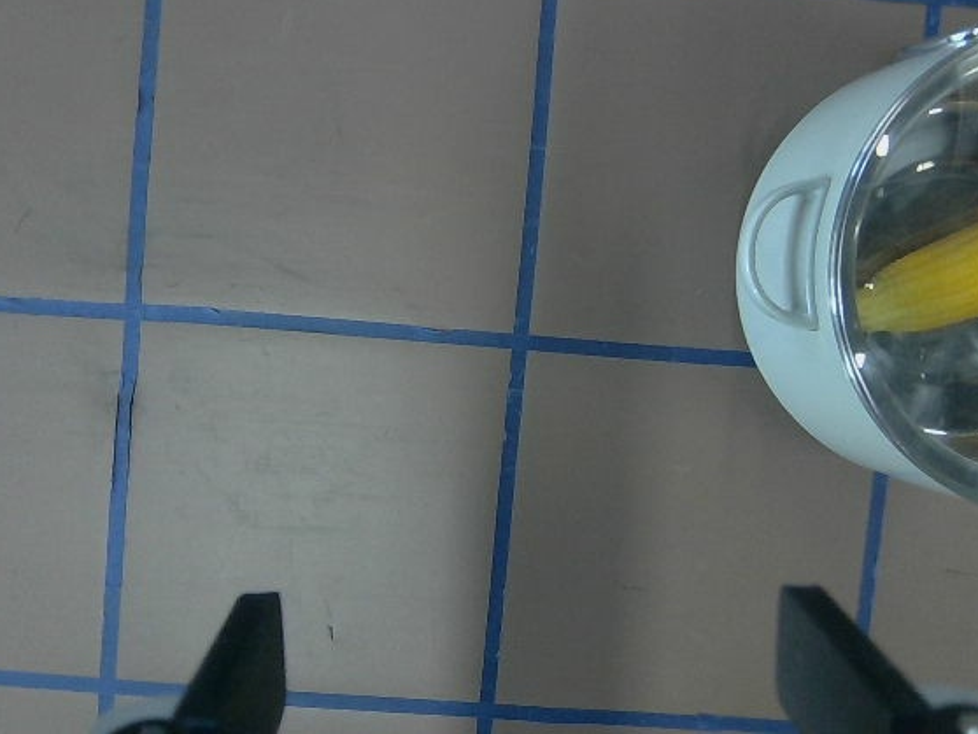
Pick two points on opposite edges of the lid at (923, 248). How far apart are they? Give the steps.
Real size ≈ 18.4 cm
Endpoints: (923, 77), (923, 470)
Size in the image = 470 - 77 = 393 px
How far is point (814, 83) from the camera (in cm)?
50.7
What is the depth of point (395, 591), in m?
0.512
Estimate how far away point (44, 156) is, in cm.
49.2
